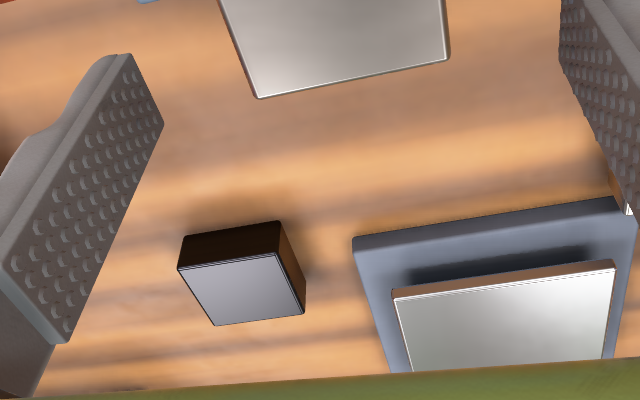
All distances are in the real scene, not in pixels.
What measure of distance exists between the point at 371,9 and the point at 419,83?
0.099 metres

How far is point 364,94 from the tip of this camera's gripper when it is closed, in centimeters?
8.9

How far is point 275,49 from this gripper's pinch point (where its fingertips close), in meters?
0.016

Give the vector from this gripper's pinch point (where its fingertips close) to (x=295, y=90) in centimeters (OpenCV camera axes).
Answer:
(-1.1, 0.8, 0.4)

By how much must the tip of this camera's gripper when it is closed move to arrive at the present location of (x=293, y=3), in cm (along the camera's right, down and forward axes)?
(-1.1, -0.8, -1.2)

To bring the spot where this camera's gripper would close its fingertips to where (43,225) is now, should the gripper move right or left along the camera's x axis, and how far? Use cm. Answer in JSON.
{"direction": "left", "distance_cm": 5.3}

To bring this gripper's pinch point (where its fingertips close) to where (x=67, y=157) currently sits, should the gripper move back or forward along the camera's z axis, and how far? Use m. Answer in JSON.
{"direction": "back", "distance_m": 0.029}

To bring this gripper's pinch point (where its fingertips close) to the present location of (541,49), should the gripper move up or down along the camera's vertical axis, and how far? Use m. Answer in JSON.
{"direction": "up", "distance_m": 0.020}

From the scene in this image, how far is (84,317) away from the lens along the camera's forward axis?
33.8 centimetres

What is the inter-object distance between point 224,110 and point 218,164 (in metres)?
0.029

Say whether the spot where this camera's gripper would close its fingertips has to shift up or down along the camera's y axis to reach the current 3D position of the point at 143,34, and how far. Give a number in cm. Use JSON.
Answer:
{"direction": "up", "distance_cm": 2.5}

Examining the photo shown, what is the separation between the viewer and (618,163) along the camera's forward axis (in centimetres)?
10.2

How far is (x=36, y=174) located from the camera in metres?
0.109

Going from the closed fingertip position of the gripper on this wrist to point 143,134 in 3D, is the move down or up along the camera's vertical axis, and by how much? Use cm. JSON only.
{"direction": "down", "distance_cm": 1.9}

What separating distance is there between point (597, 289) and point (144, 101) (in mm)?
217

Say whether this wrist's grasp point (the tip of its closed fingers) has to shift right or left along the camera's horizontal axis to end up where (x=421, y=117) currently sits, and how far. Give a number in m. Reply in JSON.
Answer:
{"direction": "right", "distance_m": 0.036}

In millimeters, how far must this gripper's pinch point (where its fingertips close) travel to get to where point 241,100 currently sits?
97

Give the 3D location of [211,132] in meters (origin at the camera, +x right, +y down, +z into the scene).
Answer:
(-0.045, -0.028, 0.244)

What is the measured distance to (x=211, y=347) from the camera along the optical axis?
0.359 meters

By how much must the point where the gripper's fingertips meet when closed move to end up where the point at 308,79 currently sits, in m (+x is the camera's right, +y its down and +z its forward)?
(-0.008, 0.006, 0.002)
